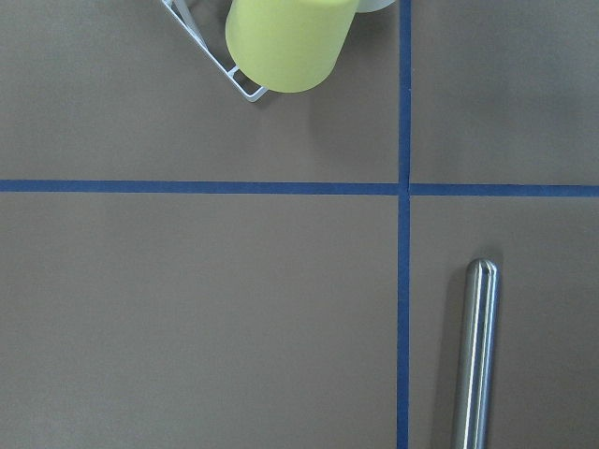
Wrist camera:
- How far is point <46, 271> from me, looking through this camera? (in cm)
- Approximately 36.3 cm
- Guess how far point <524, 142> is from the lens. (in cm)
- Approximately 36.5 cm
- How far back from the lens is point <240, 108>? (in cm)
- Approximately 36.4 cm
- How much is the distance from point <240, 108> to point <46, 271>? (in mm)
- Approximately 212 mm
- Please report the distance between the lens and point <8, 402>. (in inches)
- Approximately 14.3 in
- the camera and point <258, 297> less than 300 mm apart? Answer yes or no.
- No
